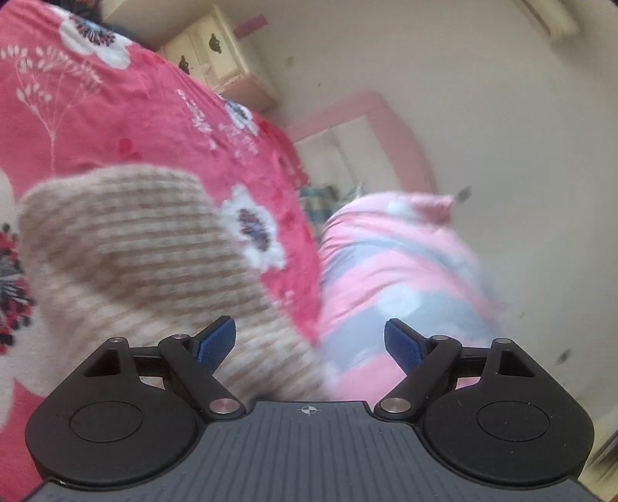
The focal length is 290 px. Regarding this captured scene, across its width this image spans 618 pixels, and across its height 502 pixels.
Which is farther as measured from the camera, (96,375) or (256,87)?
(256,87)

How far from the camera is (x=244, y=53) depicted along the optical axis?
3.417 feet

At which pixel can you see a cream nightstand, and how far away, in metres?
(213, 57), 1.036 metres

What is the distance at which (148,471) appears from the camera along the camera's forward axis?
0.036 m

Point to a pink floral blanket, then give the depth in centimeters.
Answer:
(127,127), 36.7 centimeters

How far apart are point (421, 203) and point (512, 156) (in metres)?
0.751

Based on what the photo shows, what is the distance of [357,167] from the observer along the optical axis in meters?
1.270

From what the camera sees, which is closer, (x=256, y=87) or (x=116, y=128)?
(x=116, y=128)

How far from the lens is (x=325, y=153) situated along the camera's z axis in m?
1.290

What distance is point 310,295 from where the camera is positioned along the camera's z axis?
801 millimetres

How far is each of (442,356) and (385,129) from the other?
1353mm

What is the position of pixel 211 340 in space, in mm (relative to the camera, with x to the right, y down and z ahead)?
(-42, 36, 116)

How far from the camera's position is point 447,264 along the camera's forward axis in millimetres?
759

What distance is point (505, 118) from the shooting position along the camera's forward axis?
3.708ft

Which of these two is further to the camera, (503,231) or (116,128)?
(503,231)

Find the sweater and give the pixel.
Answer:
(127, 255)

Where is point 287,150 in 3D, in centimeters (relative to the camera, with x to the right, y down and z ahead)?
(-9.2, -45.1, 118.2)

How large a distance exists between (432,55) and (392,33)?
0.247 m

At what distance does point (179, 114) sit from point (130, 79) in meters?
0.145

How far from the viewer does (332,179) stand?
50.75 inches
